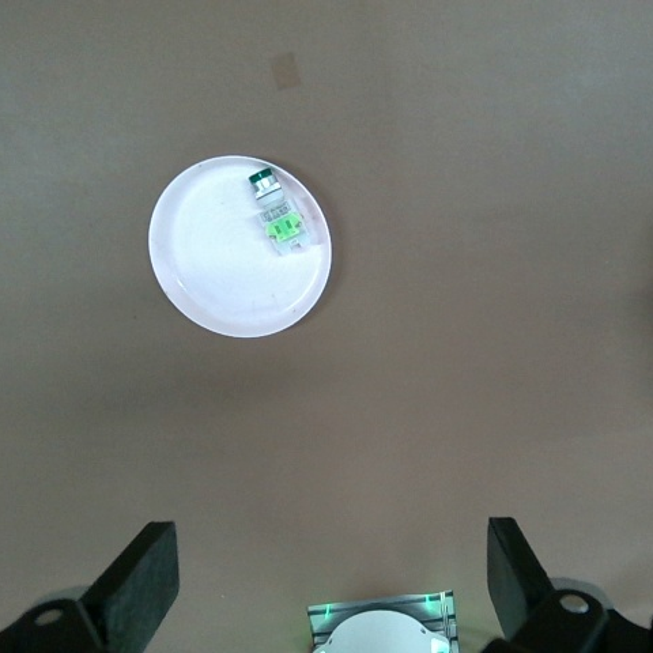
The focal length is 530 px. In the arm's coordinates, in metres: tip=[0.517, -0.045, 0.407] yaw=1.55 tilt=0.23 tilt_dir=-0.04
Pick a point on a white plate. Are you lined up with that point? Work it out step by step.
White plate: pixel (221, 271)
Where the gripper would land: (359, 267)
Gap right in the picture ≈ -0.146 m
Gap up in the picture ≈ -0.001 m
Picture right, in the arm's axes = (cos(yaw), sin(yaw)) = (cos(1.55), sin(1.55)) = (0.021, 1.000)
Picture up, in the arm's axes = (-sin(yaw), cos(yaw)) = (-1.000, 0.021)
Move = gap right × picture right + gap up × picture up = -0.146 × (0.021, 1.000) + (-0.001) × (-1.000, 0.021) = (-0.002, -0.146) m
Target = tip + move = (0.517, -0.045) + (-0.002, -0.146) = (0.515, -0.191) m
Distance to move = √((-0.002)² + (-0.146)²) = 0.146 m
Lined up (within 0.02 m)? 0.146 ≥ 0.02, so no
